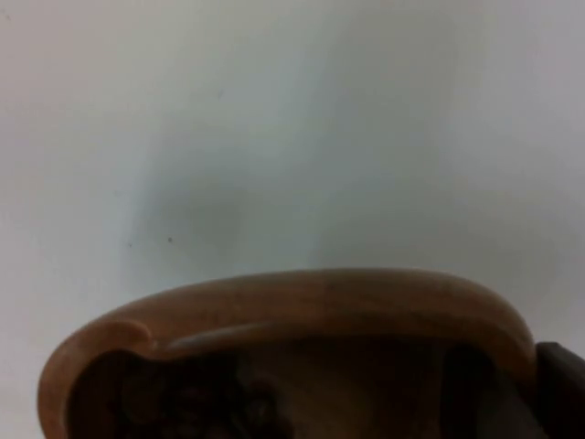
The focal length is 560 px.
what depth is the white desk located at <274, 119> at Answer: 189 mm
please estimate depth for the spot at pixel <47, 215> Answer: 182 mm
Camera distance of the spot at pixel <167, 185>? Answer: 185 mm
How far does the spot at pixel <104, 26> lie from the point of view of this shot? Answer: 185 mm
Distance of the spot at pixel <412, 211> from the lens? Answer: 192 mm
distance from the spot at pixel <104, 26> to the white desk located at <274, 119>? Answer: 63 mm
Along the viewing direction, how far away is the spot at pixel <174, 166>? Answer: 186 mm
